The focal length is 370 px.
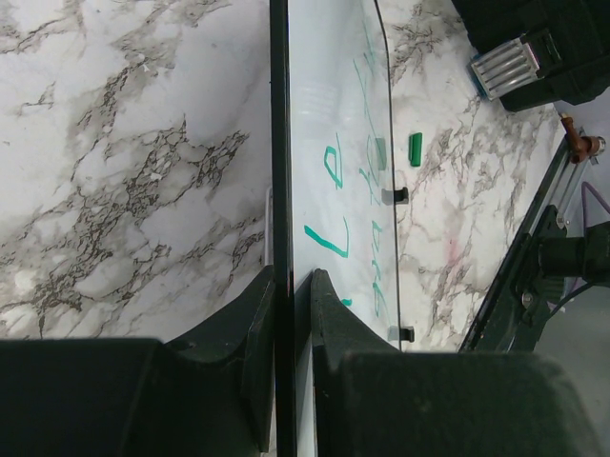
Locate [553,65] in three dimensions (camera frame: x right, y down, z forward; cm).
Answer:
(32.1, -22.0, 48.2)

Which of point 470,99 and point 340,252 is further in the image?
point 470,99

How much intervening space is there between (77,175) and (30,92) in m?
0.061

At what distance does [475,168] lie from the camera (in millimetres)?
532

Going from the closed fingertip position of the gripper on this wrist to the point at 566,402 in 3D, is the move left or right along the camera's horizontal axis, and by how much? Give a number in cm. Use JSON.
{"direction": "right", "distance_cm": 2.9}

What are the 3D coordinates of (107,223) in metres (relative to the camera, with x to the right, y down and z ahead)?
(-0.146, -0.007, 0.270)

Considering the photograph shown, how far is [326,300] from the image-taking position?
0.348 feet

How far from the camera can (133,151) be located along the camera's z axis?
11.11 inches

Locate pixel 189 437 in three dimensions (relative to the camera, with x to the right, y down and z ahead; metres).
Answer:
(-0.016, 0.028, 0.051)

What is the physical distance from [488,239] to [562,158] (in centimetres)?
30.3

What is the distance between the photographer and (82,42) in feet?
0.878

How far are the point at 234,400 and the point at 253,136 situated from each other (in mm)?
299

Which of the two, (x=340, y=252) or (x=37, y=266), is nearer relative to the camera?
(x=340, y=252)

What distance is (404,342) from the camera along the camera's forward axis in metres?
0.426

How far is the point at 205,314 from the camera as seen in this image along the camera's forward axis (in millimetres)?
305

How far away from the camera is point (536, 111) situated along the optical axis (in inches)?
25.50

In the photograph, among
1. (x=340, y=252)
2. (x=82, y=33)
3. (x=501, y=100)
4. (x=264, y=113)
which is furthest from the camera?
(x=501, y=100)

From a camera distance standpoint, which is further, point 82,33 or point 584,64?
point 584,64

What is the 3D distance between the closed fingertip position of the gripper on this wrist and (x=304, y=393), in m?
0.043

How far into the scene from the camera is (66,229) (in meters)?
0.256

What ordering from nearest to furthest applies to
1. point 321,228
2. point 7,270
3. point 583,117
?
1. point 321,228
2. point 7,270
3. point 583,117

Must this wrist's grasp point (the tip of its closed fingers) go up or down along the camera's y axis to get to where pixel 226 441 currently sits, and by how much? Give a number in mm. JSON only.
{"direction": "down", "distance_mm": 20}

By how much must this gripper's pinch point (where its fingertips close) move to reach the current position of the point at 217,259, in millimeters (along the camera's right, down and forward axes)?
(-69, 3, 165)

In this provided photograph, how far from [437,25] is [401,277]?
13.78 inches

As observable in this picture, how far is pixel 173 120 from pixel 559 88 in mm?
501

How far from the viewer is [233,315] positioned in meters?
0.094

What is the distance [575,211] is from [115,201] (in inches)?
30.78
